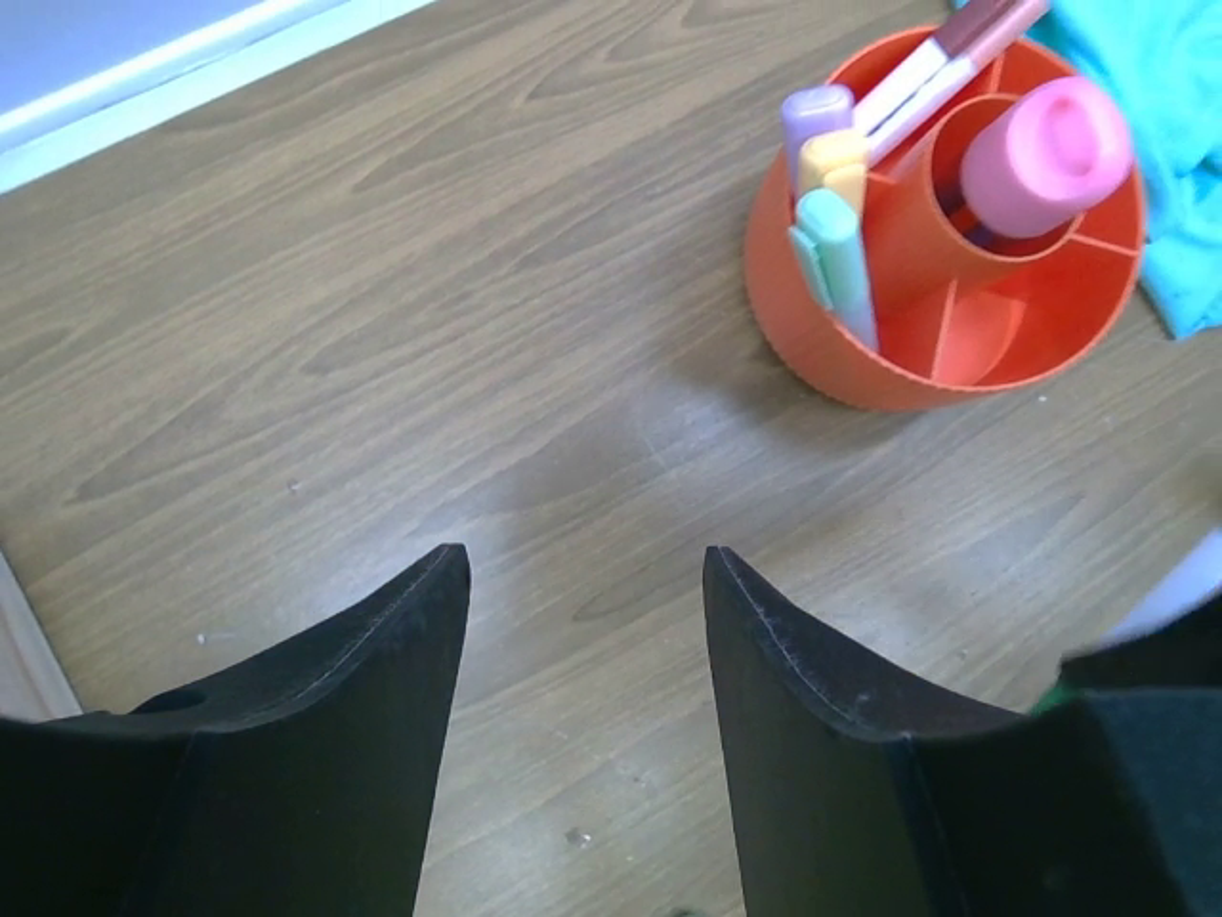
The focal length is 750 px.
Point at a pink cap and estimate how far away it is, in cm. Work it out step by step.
Pixel: (1054, 153)
Endpoints: (1012, 105), (1076, 213)
Apparent size = √((1076 - 1012)² + (213 - 105)²) = 126 px
Physical size ≈ 4.1 cm
Distance = focal length · physical size / apparent size = 750 · 4.1 / 126 = 24.4 cm
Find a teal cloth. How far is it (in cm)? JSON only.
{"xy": [1152, 52], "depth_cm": 39.2}
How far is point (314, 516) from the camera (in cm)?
35.5
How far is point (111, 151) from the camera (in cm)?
35.7
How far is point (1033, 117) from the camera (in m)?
0.235
